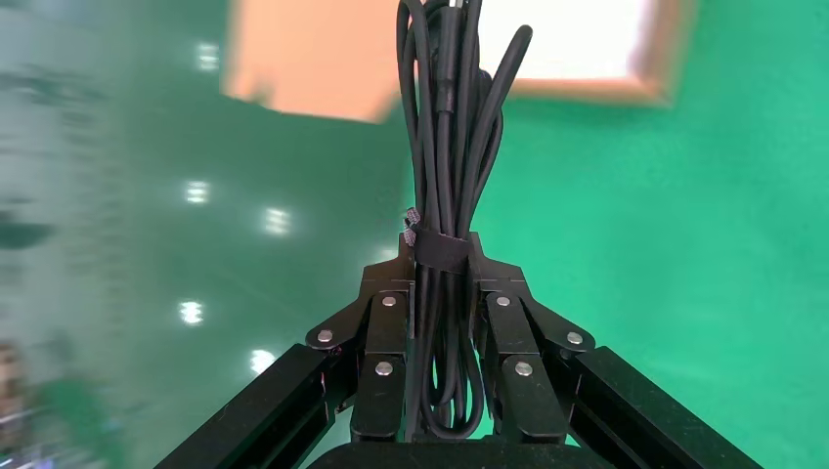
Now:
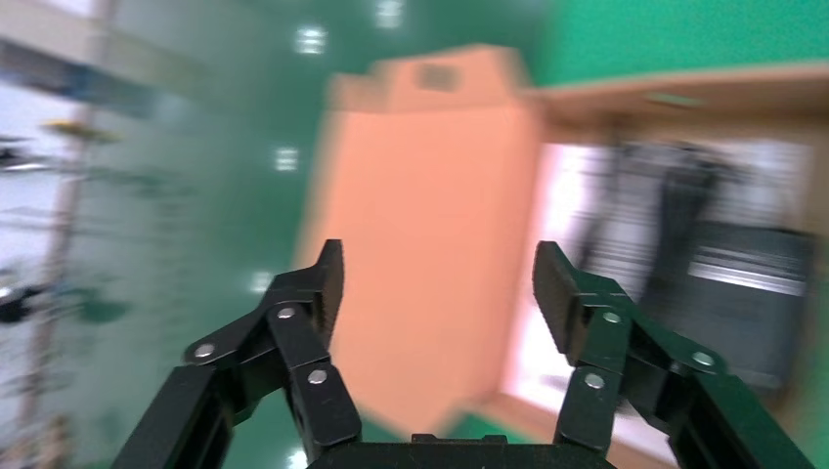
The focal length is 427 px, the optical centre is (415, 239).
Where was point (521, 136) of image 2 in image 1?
out of view
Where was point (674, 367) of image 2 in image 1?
on the gripper
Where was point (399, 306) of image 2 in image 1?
[280, 35]
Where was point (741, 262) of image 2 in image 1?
out of view
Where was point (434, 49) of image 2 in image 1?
out of view
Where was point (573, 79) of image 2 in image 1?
out of view
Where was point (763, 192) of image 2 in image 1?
out of view
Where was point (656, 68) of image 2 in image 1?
out of view
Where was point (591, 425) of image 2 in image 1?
on the gripper
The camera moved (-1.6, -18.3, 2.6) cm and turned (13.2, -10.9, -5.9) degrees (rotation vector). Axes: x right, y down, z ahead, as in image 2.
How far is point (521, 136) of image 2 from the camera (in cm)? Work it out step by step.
In image 1: out of view, so can't triangulate
Estimated depth ≈ 38.0 cm
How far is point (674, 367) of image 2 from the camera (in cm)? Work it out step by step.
In image 1: it moves with the camera, so can't triangulate
Estimated depth ≈ 10.3 cm
